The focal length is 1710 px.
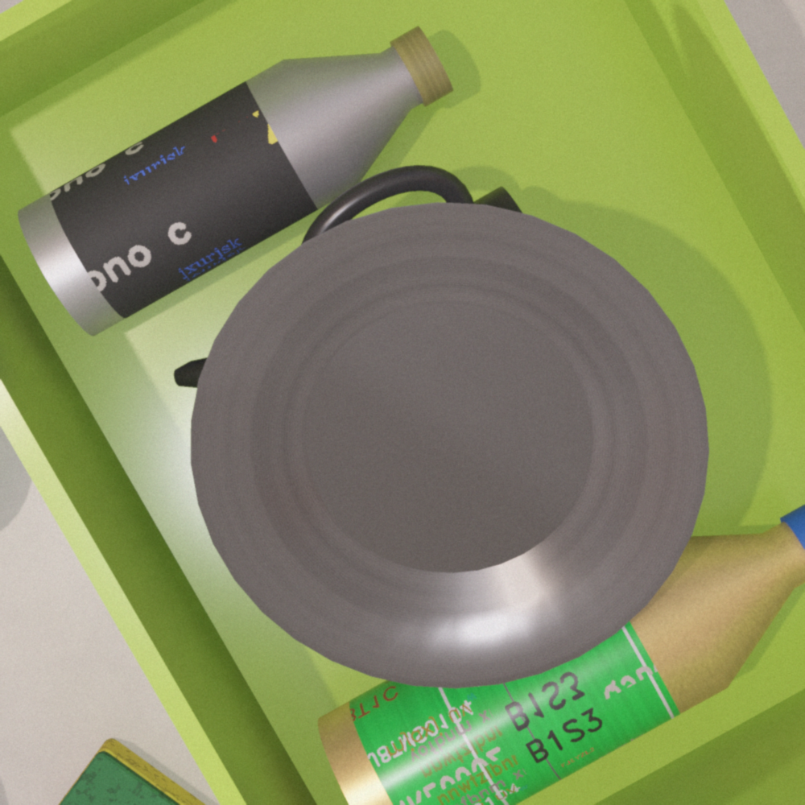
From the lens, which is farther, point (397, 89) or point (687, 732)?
point (687, 732)

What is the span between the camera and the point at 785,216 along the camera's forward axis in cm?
65.4

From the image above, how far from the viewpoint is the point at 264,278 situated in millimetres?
616

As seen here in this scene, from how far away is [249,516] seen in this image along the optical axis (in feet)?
2.143

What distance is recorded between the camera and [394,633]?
667mm

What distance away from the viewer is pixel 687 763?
2.402 ft

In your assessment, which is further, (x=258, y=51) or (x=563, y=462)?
(x=258, y=51)

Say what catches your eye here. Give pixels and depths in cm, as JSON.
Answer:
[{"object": "bottle", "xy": [224, 177], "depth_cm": 66.8}]

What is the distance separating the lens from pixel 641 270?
0.730 metres

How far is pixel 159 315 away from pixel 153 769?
197 mm

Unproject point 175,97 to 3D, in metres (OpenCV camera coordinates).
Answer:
(-0.096, -0.129, 0.725)

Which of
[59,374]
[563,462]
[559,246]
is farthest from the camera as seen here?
[59,374]

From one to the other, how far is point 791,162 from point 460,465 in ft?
0.546

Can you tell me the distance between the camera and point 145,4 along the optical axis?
0.672m

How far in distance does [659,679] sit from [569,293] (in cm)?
16.2

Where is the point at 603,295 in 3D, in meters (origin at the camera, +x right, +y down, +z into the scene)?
(0.072, -0.039, 0.617)

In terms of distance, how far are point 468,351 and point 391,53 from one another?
5.22 inches

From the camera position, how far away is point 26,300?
2.391ft
